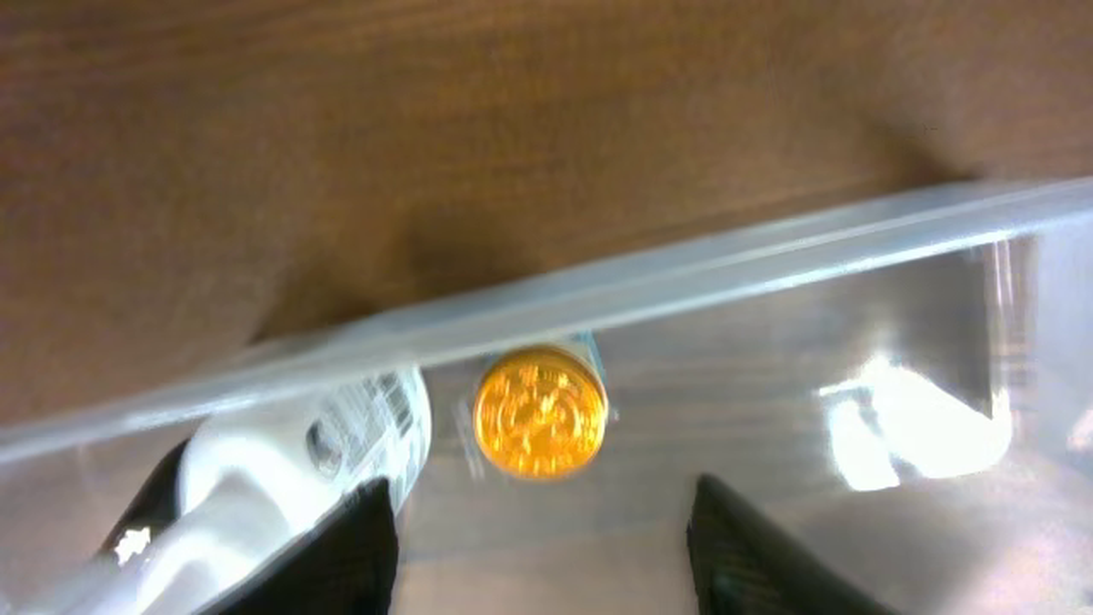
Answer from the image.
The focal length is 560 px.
Q1. need width of the gold disc
Reply in plain English.
A1. That'd be about 4.0cm.

Q2. So how far away from us is the gold disc in this picture? Reply in plain English.
A2. Somewhere near 16.5cm.

